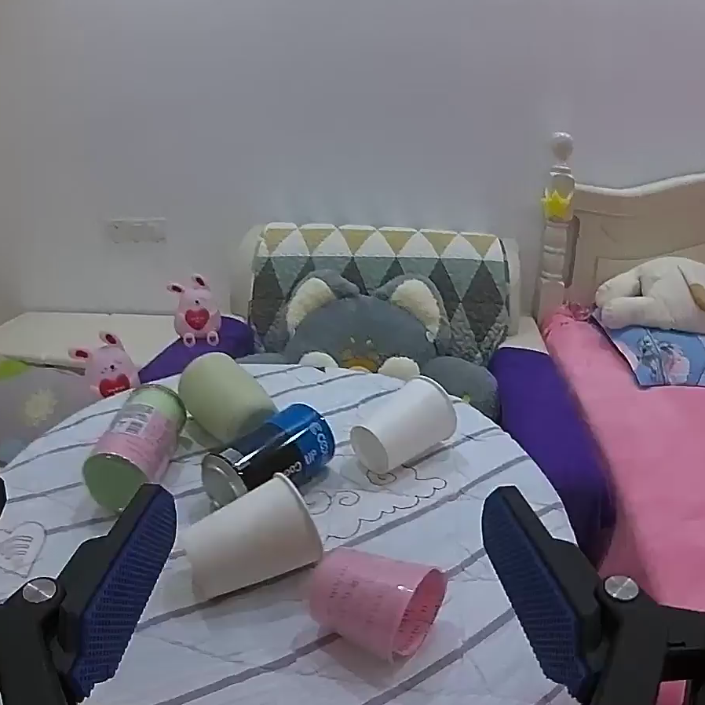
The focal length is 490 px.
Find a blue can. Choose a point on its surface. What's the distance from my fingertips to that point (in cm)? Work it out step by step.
Where the fingertips would meet: pixel (331, 501), depth ≈ 12.9 cm
Blue can: pixel (294, 443), depth ≈ 39.2 cm
Forward = object depth - fingertip depth = 39.2 - 12.9 = 26.3 cm
Right of the fingertips ≈ -2.8 cm
Down from the fingertips ≈ 2.6 cm
Straight-line distance = sqrt(forward^2 + right^2 + down^2) = sqrt(26.3^2 + (-2.8)^2 + 2.6^2) = 26.6 cm
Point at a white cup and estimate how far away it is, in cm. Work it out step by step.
Location: (415, 418)
Edge pixels: (357, 457), (448, 396)
Apparent size = sqrt((448 - 357)^2 + (457 - 396)^2) = 110 px
Physical size ≈ 10.1 cm
Depth = focal length * physical size / apparent size = 490 * 10.1 / 110 = 45.0 cm
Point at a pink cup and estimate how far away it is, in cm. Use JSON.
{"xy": [381, 603], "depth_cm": 24.3}
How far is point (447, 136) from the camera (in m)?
1.127
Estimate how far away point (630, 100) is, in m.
0.954
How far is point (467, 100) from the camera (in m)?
1.074
